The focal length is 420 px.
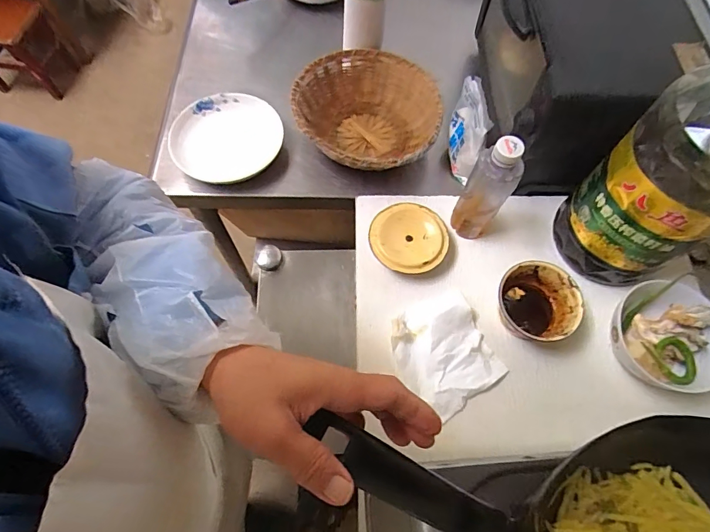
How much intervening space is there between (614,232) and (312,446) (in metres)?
0.461

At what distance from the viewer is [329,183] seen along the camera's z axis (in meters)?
0.686

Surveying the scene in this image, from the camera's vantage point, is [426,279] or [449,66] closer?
[426,279]

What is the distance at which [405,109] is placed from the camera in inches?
28.98

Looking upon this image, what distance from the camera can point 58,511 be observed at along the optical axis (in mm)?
183

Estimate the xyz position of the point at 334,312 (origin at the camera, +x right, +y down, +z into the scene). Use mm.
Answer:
(-30, 69, 616)

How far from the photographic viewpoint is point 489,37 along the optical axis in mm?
753

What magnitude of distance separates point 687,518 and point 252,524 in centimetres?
109.6

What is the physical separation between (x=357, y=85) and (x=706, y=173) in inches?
21.42

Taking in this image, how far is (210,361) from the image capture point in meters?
0.252

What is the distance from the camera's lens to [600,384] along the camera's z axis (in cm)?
55.6

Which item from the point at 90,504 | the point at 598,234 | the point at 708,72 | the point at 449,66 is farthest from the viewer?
the point at 449,66

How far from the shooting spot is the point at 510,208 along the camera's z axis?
66.5cm

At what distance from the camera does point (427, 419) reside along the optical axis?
27.0 centimetres

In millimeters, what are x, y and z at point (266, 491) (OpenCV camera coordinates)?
(-250, 635, 1179)

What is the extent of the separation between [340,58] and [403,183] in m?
0.242

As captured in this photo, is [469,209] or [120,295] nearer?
[120,295]

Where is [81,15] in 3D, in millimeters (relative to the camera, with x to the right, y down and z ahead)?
(-1148, -1052, 1756)

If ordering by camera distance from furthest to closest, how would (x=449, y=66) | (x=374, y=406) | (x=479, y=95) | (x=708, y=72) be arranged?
(x=449, y=66), (x=479, y=95), (x=708, y=72), (x=374, y=406)

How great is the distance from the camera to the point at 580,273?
61.3 centimetres

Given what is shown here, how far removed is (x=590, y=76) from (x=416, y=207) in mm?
428

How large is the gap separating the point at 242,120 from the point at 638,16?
2.104 ft

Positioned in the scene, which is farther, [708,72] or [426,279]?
[426,279]
